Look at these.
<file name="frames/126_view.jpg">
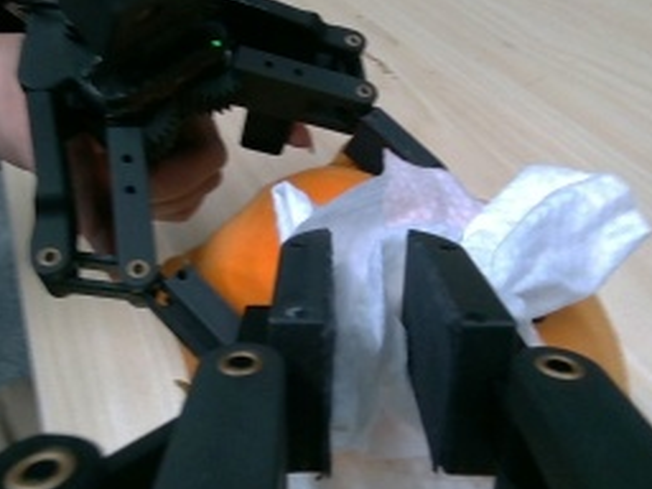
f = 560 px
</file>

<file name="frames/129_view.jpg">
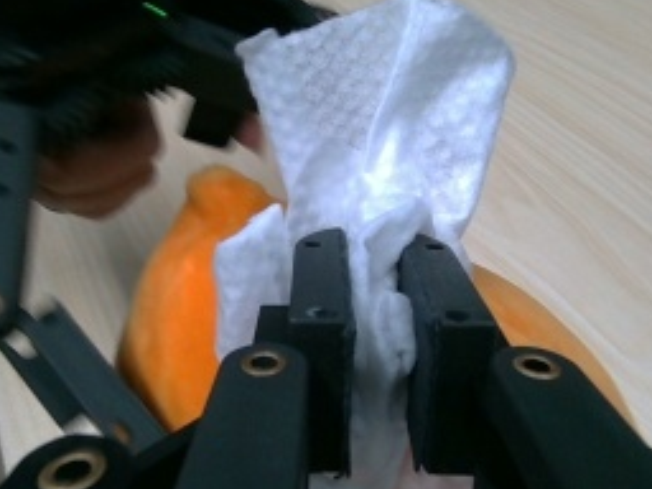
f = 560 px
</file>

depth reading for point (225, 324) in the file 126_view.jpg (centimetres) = 14.8
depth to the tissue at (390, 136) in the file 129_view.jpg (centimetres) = 10.0
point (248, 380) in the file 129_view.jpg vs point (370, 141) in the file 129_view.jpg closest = point (248, 380) in the file 129_view.jpg
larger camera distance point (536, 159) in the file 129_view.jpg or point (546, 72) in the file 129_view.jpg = point (546, 72) in the file 129_view.jpg
